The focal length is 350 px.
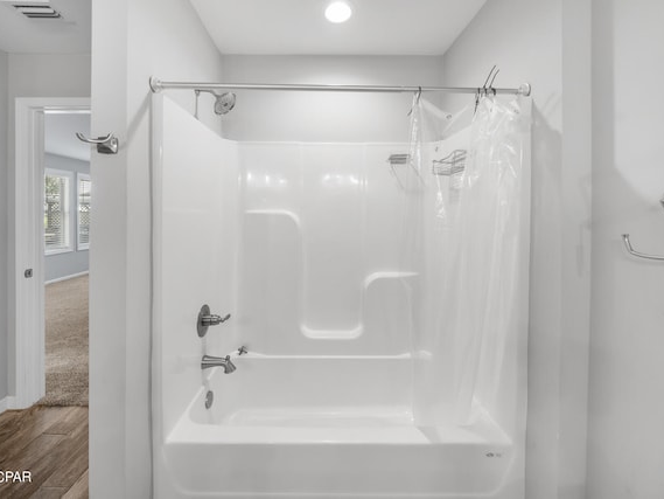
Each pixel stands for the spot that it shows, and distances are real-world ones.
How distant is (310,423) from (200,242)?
1.19m

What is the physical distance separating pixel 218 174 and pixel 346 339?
1207 millimetres

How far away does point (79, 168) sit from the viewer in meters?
7.28

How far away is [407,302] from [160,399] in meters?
1.43

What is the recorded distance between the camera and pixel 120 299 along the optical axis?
1.17m

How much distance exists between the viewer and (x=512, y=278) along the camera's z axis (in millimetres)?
1288

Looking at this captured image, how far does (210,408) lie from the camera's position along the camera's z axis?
67.0 inches

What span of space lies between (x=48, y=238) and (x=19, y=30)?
6.00 meters

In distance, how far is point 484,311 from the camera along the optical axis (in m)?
1.30

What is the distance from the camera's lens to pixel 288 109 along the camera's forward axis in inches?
92.4

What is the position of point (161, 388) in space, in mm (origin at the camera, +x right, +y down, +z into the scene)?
(-611, 497, 1252)

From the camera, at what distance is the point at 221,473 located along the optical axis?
1214 millimetres

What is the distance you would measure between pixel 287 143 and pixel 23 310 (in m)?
2.13

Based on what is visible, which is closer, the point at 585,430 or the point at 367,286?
the point at 585,430

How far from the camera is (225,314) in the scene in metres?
2.01

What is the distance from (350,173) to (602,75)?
126cm

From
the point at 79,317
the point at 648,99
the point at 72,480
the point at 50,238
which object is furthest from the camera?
the point at 50,238

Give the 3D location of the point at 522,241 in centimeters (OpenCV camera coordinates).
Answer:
(68, -3, 129)

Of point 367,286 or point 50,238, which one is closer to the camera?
point 367,286

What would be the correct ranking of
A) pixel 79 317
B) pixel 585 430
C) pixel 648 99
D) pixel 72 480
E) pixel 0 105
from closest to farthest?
pixel 648 99
pixel 585 430
pixel 72 480
pixel 0 105
pixel 79 317

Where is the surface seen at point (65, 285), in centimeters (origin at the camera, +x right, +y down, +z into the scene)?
(-492, 67, 641)

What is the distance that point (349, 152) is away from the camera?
2162 mm

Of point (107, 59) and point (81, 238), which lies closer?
point (107, 59)
